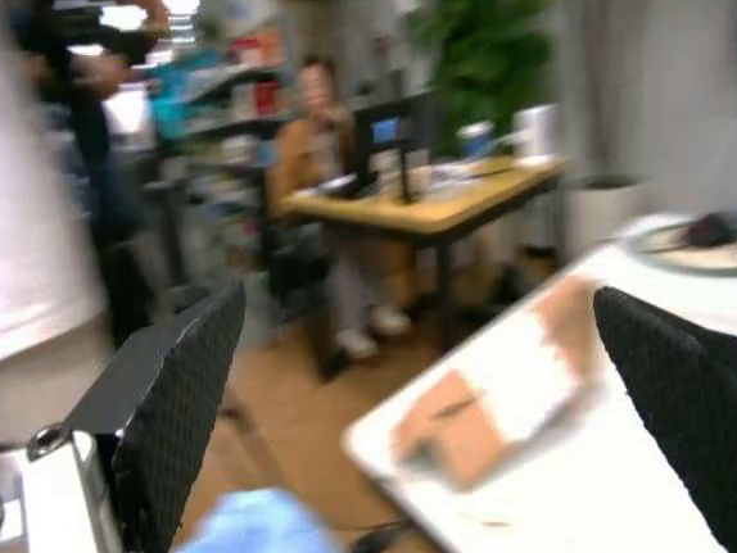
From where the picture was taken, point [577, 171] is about 266.0 centimeters away.
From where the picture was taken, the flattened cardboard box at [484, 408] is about 39.6 centimeters away.
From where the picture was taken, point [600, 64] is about 215.1 centimeters away.
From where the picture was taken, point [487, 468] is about 38.1 centimeters away.
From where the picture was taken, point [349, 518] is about 143.5 centimeters away.
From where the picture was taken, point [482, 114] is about 244.4 centimeters away.
